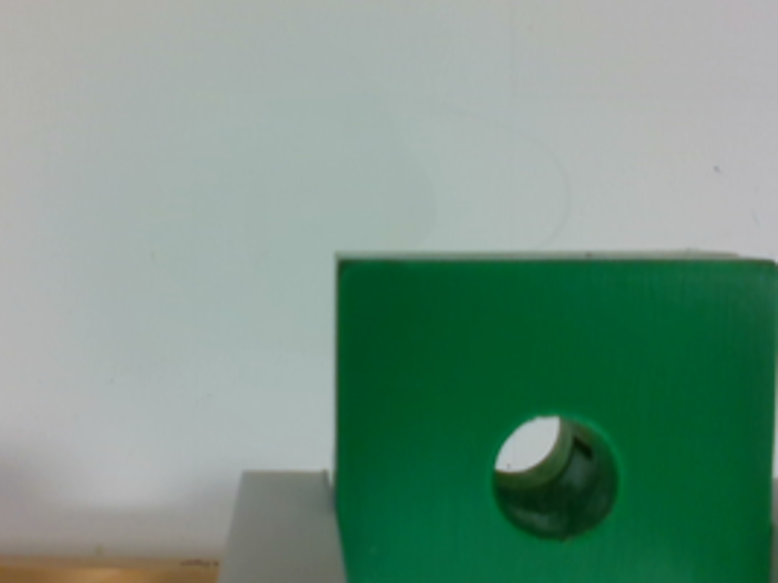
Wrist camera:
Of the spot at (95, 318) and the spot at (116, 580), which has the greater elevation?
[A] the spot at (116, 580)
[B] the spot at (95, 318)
[A]
